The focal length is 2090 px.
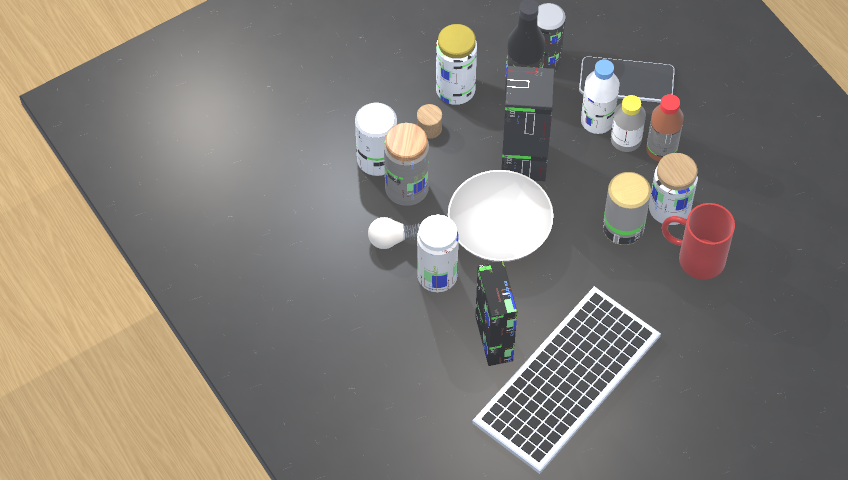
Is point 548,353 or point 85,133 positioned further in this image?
point 85,133

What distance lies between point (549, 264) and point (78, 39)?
4.889ft

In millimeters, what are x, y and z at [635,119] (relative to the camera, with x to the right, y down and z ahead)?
(338, -192, 3335)

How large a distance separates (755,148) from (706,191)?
4.67 inches

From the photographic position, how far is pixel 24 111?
428.6cm

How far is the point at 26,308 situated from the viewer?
4057mm

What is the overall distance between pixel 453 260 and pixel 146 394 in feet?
3.25

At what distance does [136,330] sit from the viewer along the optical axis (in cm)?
403.3

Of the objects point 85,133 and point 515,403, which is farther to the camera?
point 85,133

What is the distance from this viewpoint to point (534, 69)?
126.89 inches

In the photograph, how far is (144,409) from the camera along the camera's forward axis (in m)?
3.95

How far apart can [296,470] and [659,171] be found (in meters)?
0.73

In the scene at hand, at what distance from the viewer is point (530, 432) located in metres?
3.13

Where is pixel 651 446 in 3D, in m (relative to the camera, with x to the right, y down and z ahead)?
(0.342, 0.311, 3.143)

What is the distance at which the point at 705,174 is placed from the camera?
3.38 meters

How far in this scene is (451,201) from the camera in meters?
3.30
